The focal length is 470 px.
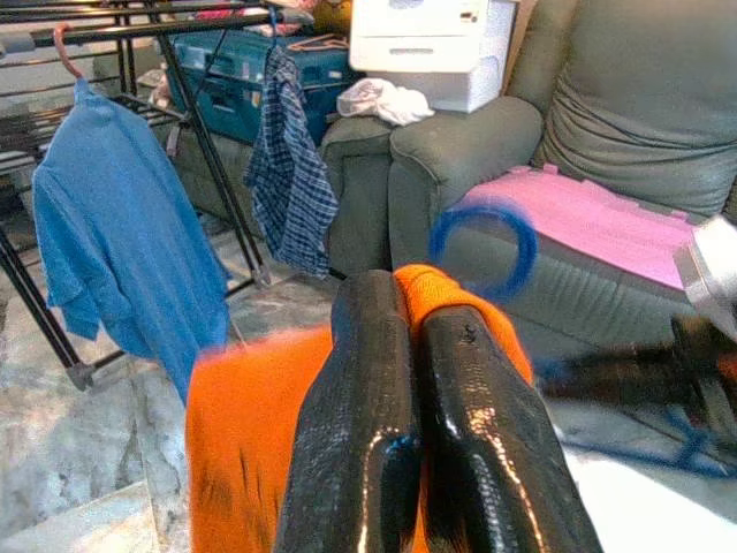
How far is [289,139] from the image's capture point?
88.6cm

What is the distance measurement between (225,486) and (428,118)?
116.3cm

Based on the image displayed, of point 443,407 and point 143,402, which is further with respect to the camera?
point 143,402

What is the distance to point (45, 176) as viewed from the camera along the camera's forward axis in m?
0.542

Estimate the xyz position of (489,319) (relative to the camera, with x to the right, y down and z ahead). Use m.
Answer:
(0.021, 0.008, 0.082)

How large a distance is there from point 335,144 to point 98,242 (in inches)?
28.56

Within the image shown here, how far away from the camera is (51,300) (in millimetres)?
596

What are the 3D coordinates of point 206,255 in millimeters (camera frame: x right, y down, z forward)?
(-346, -42, 977)

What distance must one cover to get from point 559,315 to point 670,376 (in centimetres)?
84.9

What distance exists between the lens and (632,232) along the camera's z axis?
105.5 cm

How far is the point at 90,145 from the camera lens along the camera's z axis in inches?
25.40

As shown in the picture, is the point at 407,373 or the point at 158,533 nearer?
the point at 407,373

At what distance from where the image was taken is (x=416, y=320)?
0.081m

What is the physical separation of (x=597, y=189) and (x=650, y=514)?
0.782 m

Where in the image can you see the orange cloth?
(248, 427)

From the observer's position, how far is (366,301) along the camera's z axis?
8.2cm

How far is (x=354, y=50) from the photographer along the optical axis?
1.238 metres

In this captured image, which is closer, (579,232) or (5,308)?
(579,232)
